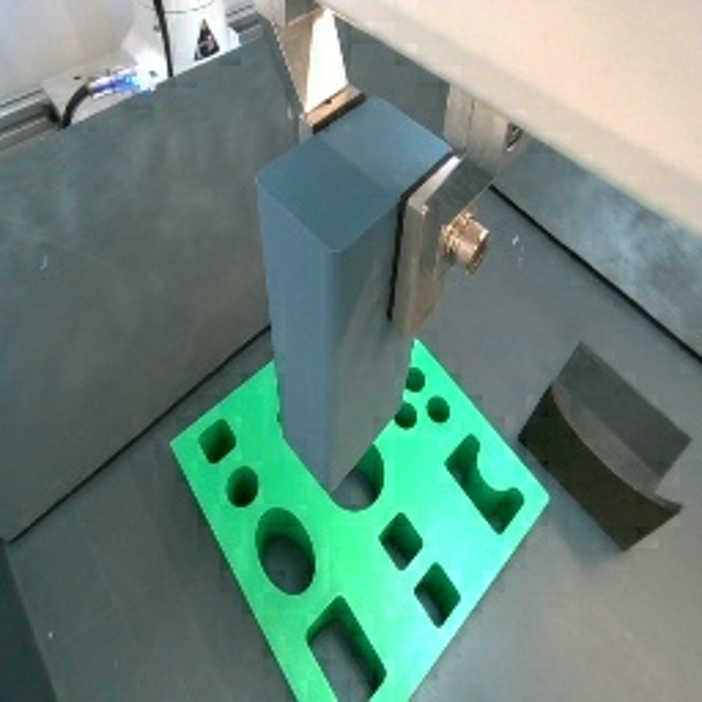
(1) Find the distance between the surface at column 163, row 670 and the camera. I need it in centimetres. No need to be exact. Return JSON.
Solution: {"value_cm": 33}
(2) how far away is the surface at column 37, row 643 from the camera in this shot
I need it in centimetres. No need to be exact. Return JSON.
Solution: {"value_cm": 33}
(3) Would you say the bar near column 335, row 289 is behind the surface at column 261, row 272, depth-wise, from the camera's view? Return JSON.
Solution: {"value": false}
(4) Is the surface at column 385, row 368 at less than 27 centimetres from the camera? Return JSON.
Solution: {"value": true}
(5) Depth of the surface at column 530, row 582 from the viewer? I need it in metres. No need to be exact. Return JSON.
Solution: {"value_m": 0.37}
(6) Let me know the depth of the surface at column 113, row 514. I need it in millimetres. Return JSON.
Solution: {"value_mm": 382}
